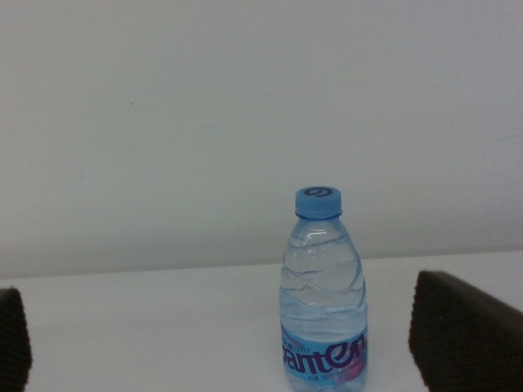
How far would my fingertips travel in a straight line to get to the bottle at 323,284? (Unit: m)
0.238

